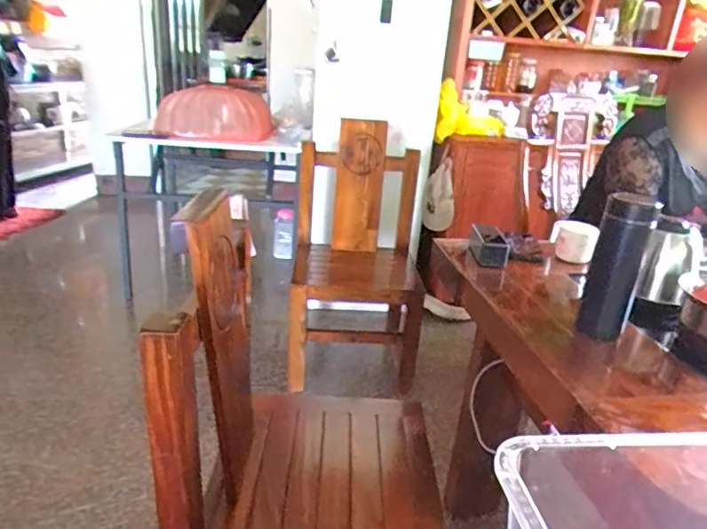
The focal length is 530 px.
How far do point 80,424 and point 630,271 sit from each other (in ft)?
5.137

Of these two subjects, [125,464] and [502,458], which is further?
[125,464]

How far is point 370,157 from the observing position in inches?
77.32

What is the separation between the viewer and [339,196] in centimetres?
200.7

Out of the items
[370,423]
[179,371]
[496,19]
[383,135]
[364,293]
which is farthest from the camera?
[496,19]

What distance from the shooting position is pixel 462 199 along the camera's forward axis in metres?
2.349

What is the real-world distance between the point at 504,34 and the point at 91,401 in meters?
2.207

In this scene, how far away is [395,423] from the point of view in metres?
1.079

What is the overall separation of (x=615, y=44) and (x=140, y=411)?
2512mm

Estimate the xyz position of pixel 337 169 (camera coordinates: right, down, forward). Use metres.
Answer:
(-0.062, -0.360, 1.983)

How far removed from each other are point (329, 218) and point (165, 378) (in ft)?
5.054

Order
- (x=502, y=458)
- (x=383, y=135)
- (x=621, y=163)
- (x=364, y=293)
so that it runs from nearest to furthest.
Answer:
(x=502, y=458) → (x=621, y=163) → (x=364, y=293) → (x=383, y=135)

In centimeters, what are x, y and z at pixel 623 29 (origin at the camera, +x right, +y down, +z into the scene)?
(123.2, -107.0, 239.3)

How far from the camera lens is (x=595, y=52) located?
97.85 inches

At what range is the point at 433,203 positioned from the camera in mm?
2288

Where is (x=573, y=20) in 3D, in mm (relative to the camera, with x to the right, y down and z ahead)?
(981, -1088, 2343)

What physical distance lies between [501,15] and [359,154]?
0.984 meters

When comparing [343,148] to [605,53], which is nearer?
[343,148]

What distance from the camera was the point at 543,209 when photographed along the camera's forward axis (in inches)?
78.88

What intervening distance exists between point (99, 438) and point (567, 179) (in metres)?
1.849

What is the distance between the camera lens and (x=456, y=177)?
2.231 m

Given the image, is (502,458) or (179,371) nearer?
(502,458)

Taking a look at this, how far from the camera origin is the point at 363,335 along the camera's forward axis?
1.879 metres
